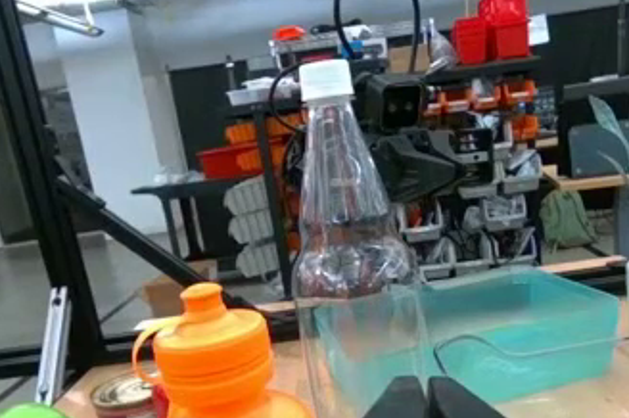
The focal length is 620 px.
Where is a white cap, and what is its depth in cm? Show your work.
Location: (325, 75)
Edge pixels: (300, 83), (349, 76)
Size in the image = sqrt((349 - 300)^2 + (83 - 76)^2) = 49 px
Actual size ≈ 2.9 cm
Distance from the camera = focal length * actual size / size in the image = 620 * 2.9 / 49 = 36.7 cm
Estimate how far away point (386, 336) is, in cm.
39.7
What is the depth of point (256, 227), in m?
2.787
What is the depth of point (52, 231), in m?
0.729
